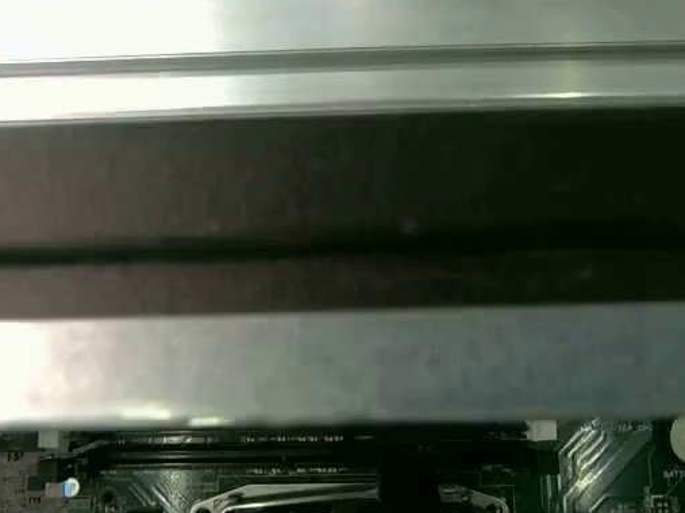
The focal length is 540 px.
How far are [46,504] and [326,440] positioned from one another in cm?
9.6

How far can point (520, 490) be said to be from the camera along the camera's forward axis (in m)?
0.170

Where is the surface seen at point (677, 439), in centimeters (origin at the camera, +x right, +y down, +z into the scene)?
(10.7, 5.9, 16.3)

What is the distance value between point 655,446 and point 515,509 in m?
0.051

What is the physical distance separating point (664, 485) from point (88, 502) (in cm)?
19.0

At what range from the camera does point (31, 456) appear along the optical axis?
0.183m

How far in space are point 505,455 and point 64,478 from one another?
141 millimetres

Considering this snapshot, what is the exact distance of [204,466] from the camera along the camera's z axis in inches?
7.03

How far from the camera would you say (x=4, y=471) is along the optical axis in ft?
0.603

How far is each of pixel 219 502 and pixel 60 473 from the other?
0.162 ft

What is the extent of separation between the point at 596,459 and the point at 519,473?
26mm

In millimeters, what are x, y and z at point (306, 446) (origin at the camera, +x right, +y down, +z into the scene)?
(-12, 63, 176)

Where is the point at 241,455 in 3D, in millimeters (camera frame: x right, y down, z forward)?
(-33, 66, 178)

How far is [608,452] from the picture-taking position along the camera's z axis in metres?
0.169

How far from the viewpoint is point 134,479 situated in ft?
0.590

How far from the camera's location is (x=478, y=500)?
0.557 ft

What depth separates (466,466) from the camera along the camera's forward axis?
17.1 centimetres

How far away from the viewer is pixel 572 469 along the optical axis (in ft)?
0.556
